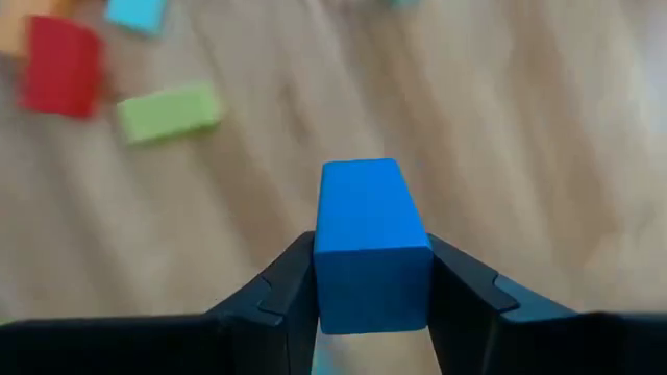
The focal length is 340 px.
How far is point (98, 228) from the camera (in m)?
0.25
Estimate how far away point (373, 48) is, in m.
0.26
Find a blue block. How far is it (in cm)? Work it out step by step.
Pixel: (371, 244)
Edges: (315, 248), (430, 243)
Apparent size = √((430 − 315)² + (248 − 243)²) = 115 px
Real size ≈ 2.8 cm
Distance from the camera = focal length × real size ÷ apparent size = 340 × 2.8 ÷ 115 = 8.3 cm
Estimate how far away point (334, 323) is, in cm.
8.9
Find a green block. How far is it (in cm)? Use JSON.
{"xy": [169, 113], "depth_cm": 23.7}
